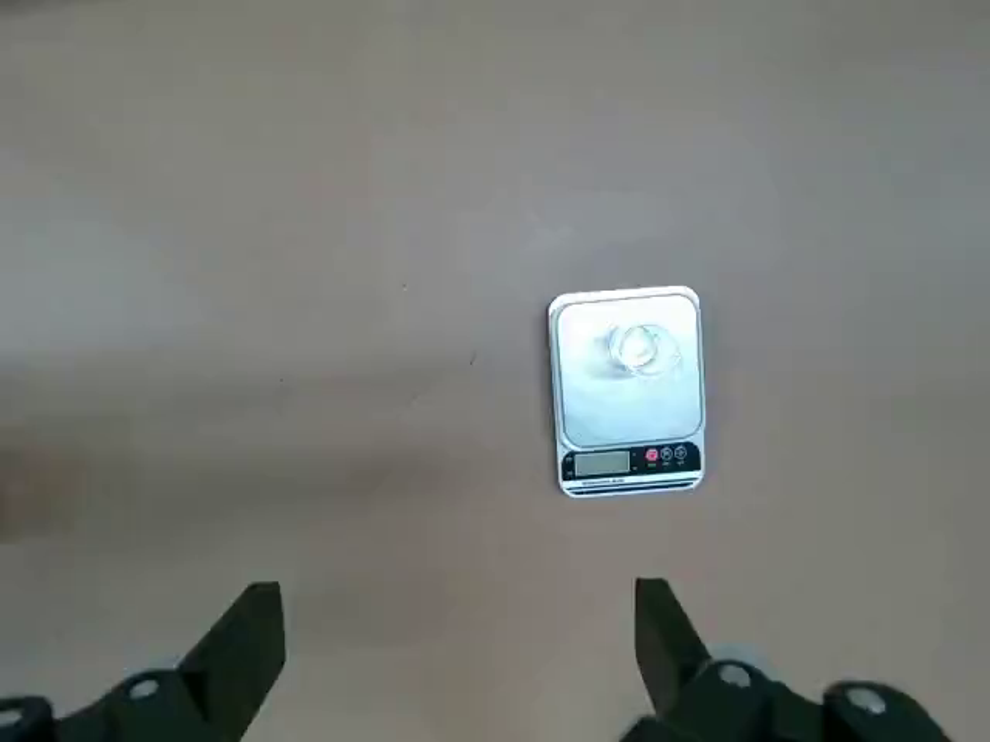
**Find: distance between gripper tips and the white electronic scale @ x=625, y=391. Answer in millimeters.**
Roughly 443 mm.

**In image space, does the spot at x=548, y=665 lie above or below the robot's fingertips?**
Below.

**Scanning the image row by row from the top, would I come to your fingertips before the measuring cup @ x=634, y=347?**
No.

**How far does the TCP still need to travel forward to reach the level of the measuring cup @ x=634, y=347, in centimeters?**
Roughly 41.8 cm.

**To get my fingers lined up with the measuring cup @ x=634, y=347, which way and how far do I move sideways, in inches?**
Right: 5.4 in.

